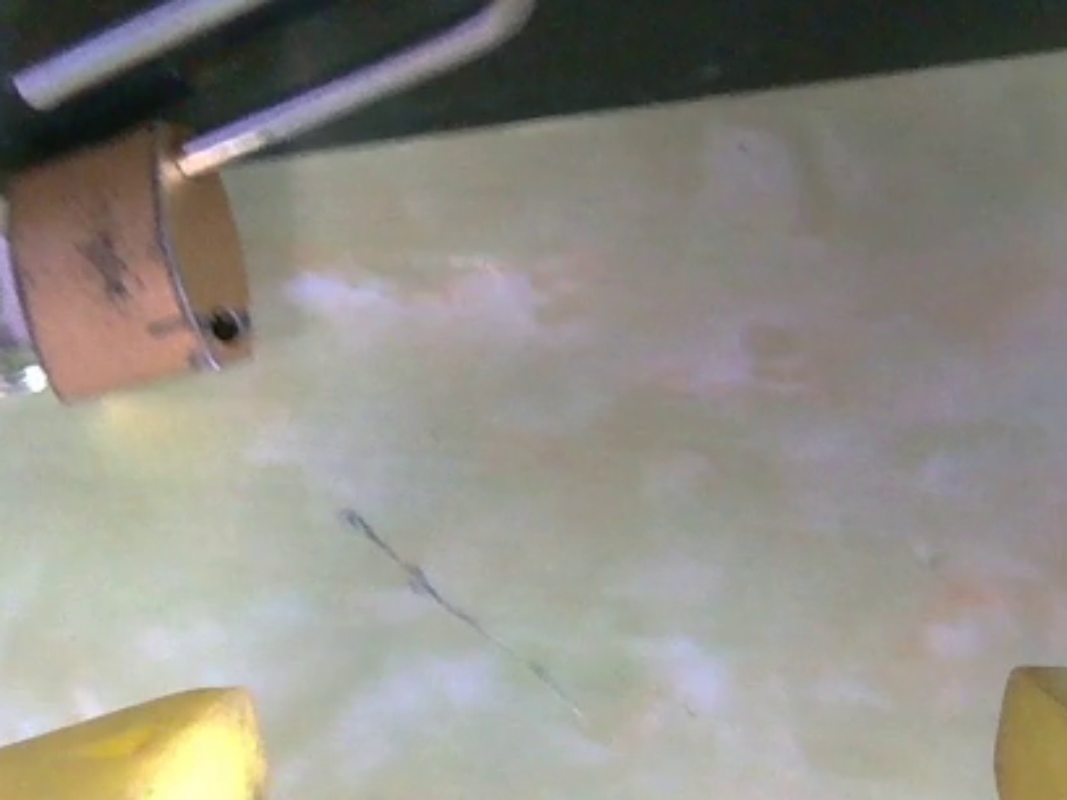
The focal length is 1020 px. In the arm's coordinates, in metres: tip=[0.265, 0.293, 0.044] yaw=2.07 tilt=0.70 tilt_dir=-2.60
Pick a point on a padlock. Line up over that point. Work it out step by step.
Padlock: at (121, 278)
Spot straight below the gripper: (642, 698)
Gap right in the image ≈ -0.058 m
Gap up in the image ≈ 0.049 m
Image right, in the arm's axes = (cos(yaw), sin(yaw)) = (cos(2.07), sin(2.07)) = (-0.479, 0.878)
Image up, in the arm's axes = (-sin(yaw), cos(yaw)) = (-0.878, -0.479)
Move = gap right × image right + gap up × image up = -0.058 × (-0.479, 0.878) + 0.049 × (-0.878, -0.479) = (-0.015, -0.074) m
Goal = tip + move = (0.265, 0.293) + (-0.015, -0.074) = (0.250, 0.219) m
Length of the move = √((-0.015)² + (-0.074)²) = 0.076 m
Lined up before moving (within 0.02 m)? 0.076 ≥ 0.02, so no
